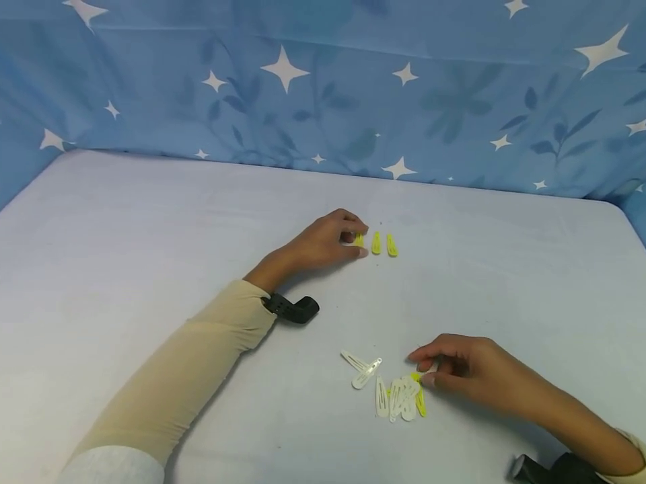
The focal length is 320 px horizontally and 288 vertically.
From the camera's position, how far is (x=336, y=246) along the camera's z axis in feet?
1.369

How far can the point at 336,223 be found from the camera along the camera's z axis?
42.9 centimetres

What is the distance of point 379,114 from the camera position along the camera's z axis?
1.497 feet

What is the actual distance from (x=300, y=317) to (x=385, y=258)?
16.1 cm

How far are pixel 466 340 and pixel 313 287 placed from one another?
20.0cm

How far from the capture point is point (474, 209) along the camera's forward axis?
0.527m

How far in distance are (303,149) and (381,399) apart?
427mm

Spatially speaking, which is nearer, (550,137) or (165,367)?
(165,367)

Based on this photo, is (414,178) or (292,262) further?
(414,178)

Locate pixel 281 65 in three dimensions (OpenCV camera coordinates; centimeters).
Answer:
(-5.4, -25.8, 42.0)

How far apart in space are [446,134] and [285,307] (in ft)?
1.206

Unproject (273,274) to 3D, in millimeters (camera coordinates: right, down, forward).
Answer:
(-58, 42, 375)

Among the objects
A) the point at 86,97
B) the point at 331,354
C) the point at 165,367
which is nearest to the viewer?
the point at 165,367

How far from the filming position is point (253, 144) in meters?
0.551

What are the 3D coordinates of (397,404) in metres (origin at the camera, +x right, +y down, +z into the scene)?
(0.082, 0.197, 0.341)

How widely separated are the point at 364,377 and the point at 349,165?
0.379 m

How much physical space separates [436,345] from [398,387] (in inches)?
2.72

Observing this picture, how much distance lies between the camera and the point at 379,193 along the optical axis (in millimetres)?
558

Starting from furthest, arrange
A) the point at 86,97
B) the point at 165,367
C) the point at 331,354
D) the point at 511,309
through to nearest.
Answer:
the point at 86,97
the point at 511,309
the point at 331,354
the point at 165,367

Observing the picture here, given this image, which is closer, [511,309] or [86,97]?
[511,309]

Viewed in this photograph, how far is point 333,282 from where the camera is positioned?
0.436 metres

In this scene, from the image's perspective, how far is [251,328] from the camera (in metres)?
0.350

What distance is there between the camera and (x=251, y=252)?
461 mm
